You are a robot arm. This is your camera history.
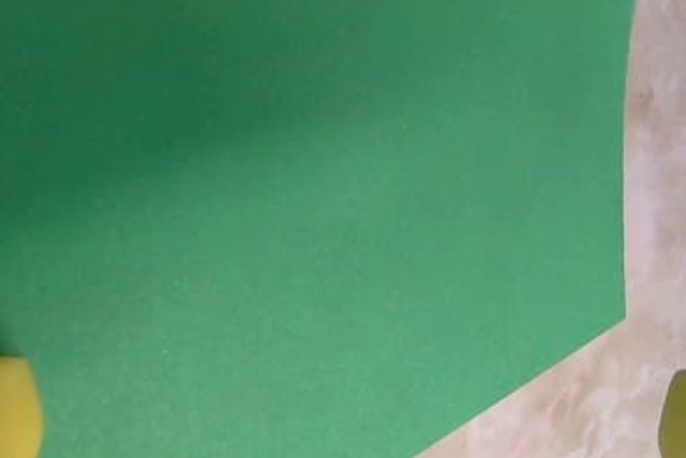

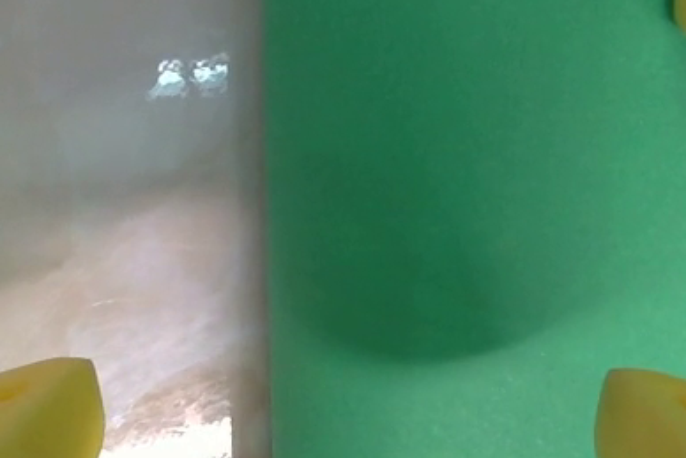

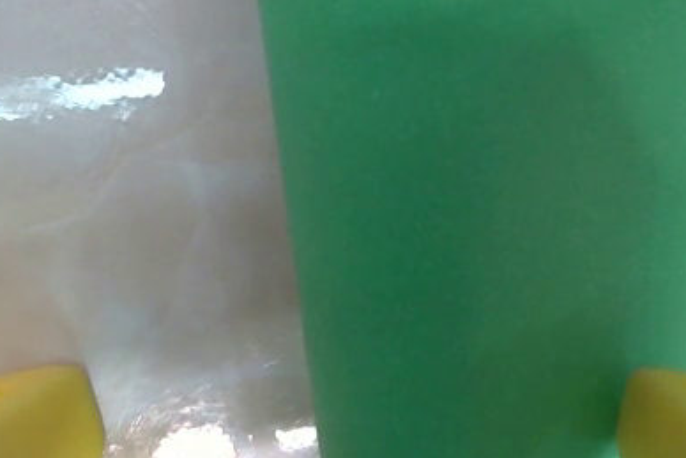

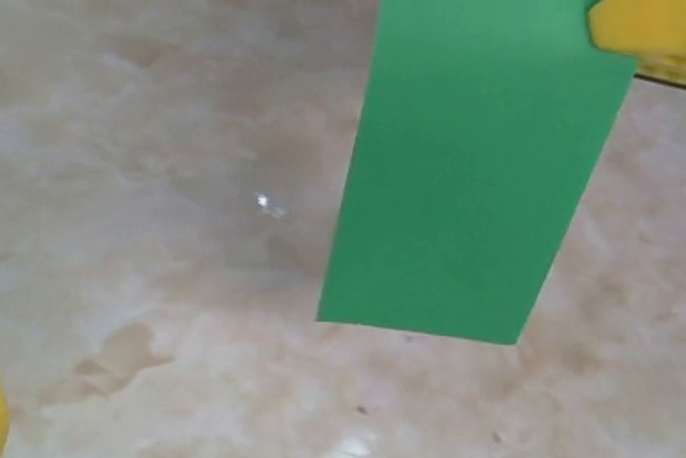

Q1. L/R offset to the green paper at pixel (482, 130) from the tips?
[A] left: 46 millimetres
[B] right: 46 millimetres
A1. B

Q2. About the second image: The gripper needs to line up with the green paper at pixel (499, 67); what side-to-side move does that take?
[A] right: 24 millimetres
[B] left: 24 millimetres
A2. A

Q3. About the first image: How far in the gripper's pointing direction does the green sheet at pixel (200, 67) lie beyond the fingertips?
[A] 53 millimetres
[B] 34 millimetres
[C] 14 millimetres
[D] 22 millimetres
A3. B

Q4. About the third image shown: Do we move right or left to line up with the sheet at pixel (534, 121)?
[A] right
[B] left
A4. A

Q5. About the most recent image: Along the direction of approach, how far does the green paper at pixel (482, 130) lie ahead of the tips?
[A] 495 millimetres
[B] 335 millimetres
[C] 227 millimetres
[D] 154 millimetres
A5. D

